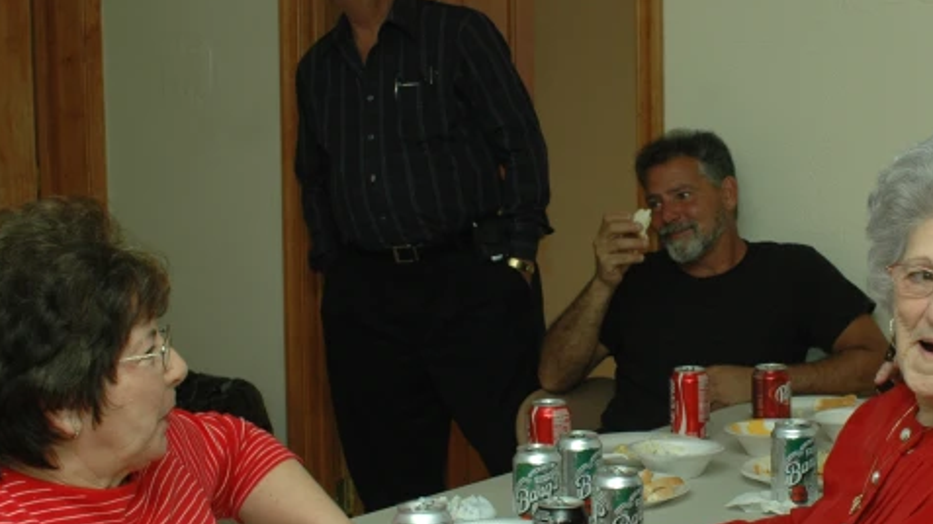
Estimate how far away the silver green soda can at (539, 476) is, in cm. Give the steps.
Opposite edges: (530, 443), (530, 518)
Real span: about 9.9 cm
Apparent span = 518 - 443 = 75 px
Focal length: about 1610 px
Distance = focal length * real span / apparent span = 1610 * 9.9 / 75 = 212.5 cm
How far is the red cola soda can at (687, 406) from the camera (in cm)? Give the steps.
Opposite edges: (689, 365), (689, 436)
Real span: about 11.9 cm
Apparent span = 436 - 365 = 71 px
Distance = focal length * real span / apparent span = 1610 * 11.9 / 71 = 269.8 cm
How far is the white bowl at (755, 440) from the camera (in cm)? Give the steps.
Opposite edges: (726, 428), (773, 428)
Real span: about 7.6 cm
Apparent span = 773 - 726 = 47 px
Distance = focal length * real span / apparent span = 1610 * 7.6 / 47 = 260.3 cm
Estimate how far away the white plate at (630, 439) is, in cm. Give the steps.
Opposite edges: (600, 438), (669, 433)
Real span: about 11.6 cm
Apparent span = sqrt((669 - 600)^2 + (438 - 433)^2) = 69 px
Distance = focal length * real span / apparent span = 1610 * 11.6 / 69 = 270.7 cm
